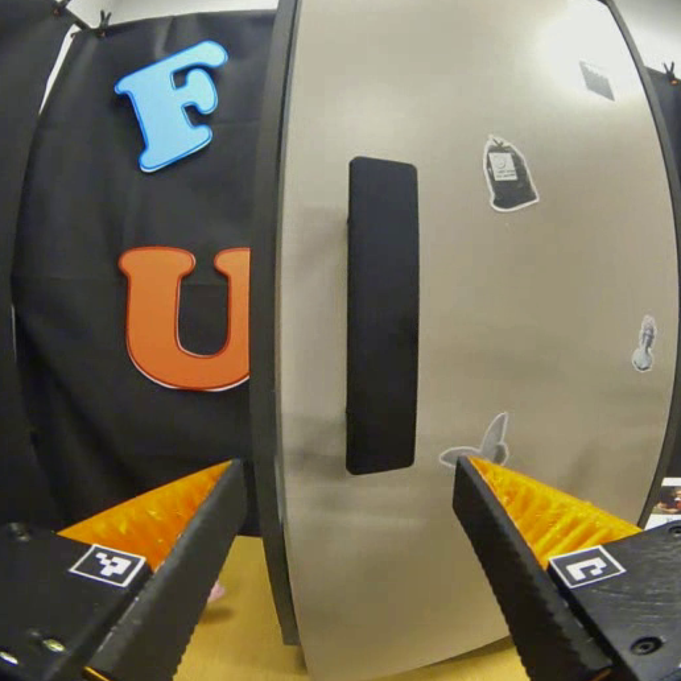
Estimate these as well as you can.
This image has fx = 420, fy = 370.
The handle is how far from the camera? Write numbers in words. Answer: twenty-five centimetres
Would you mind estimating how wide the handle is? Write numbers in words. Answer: four centimetres
